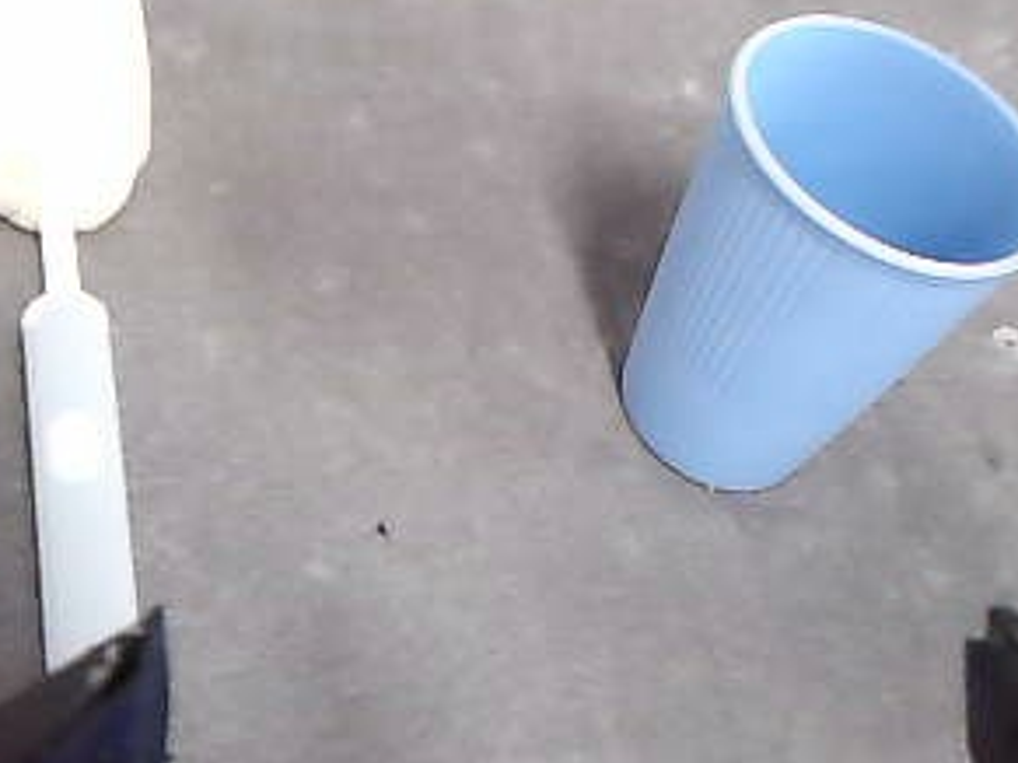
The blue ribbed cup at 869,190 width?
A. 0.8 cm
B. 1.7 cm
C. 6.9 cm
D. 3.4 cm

C

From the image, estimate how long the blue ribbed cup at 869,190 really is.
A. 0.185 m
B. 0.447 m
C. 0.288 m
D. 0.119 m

D

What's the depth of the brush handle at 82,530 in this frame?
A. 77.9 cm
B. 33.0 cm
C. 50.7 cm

B

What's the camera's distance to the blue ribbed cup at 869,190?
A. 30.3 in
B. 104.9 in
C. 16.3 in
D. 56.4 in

C

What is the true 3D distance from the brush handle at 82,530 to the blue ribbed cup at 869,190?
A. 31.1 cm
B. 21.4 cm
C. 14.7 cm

B

